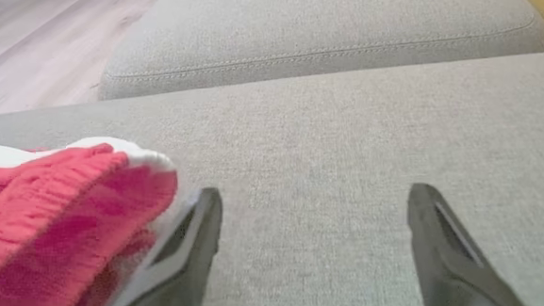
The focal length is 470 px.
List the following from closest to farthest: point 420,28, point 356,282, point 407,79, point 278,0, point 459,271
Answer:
point 459,271
point 356,282
point 407,79
point 420,28
point 278,0

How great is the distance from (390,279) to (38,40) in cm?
210.4

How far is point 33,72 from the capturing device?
1653 mm

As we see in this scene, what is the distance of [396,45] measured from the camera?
50.0 cm

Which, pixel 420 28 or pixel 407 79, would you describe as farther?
pixel 420 28

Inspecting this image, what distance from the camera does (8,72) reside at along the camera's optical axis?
1696 mm

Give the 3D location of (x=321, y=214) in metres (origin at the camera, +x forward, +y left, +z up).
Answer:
(0.213, -0.023, -0.028)

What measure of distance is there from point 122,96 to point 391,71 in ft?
1.096

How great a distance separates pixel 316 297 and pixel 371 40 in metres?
0.388

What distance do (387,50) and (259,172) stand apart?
31.1 cm

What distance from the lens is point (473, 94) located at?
0.298m

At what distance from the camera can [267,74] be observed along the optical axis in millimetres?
523

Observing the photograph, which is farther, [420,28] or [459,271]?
[420,28]

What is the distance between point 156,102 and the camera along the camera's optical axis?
0.374m

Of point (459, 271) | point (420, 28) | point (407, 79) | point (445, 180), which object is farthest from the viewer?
point (420, 28)

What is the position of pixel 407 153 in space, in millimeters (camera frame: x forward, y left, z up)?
(244, -73, 0)

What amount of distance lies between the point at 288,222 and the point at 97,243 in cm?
8.3

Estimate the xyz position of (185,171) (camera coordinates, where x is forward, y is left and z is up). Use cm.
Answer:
(25.9, 4.7, -1.0)

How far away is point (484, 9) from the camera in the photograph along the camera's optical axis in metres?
0.515

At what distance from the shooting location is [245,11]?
587mm

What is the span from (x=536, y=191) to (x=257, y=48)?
380 millimetres

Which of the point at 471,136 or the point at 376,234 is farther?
the point at 471,136

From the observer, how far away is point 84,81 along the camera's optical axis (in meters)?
1.499
